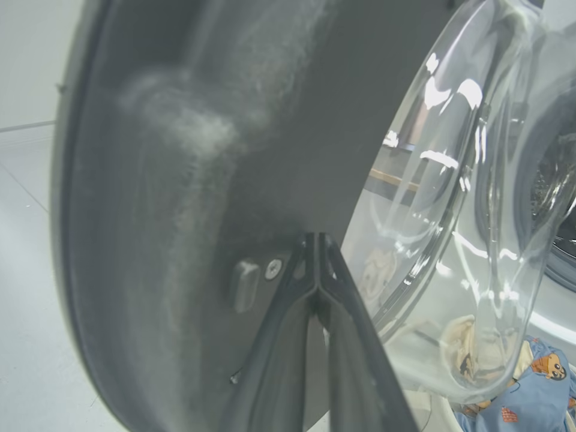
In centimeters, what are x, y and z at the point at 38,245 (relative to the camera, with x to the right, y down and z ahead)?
(-69.7, 8.1, 88.8)

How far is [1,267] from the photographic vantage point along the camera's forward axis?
80.1 centimetres

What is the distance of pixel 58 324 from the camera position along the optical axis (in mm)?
673

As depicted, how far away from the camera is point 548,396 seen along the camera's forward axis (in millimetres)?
351

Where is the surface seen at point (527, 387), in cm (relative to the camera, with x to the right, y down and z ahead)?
(33.0, 24.1, 37.0)

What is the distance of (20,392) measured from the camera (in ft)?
1.822

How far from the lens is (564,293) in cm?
41.3

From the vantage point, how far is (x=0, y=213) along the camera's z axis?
99.1 cm

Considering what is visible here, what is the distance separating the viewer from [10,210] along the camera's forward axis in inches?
39.64

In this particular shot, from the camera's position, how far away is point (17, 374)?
1.910 feet

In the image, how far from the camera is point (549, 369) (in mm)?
378

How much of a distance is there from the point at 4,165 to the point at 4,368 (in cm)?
101.9

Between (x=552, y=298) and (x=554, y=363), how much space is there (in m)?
0.101

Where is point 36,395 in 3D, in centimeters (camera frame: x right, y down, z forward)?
(-44.3, 31.7, 55.4)
